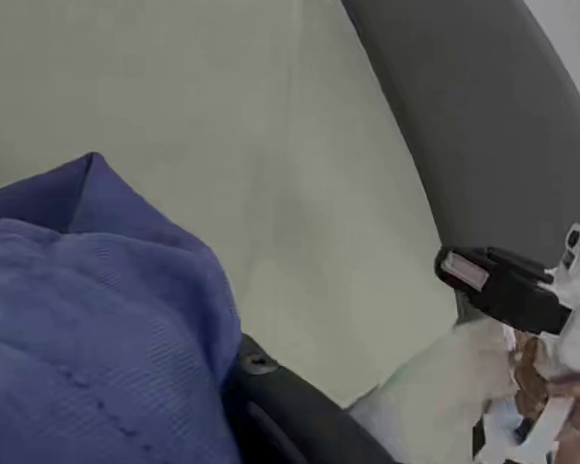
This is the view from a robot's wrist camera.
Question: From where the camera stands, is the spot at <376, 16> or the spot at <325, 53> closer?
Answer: the spot at <325, 53>

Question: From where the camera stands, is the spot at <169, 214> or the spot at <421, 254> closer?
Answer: the spot at <169, 214>

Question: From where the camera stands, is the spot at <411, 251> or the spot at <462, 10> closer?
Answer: the spot at <411, 251>

